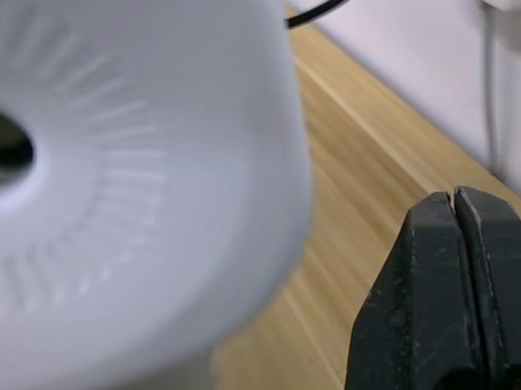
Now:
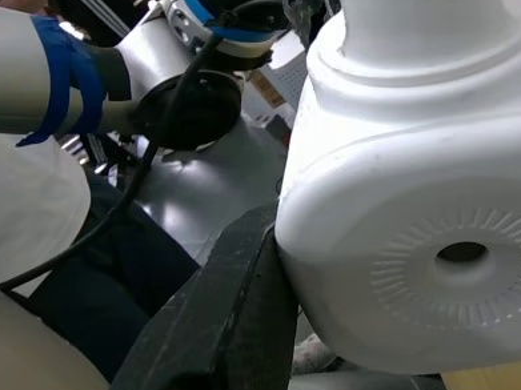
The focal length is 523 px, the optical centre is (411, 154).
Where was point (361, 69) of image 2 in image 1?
moved
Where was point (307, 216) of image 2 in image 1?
moved
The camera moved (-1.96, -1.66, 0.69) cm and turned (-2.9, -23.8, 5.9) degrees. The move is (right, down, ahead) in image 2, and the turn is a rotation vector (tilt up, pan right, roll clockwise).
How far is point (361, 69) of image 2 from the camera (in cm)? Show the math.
Same point in image 1: it moved, so can't triangulate
Depth ≈ 7.3 cm
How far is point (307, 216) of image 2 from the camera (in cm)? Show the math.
Same point in image 1: it moved, so can't triangulate
Depth ≈ 7.3 cm
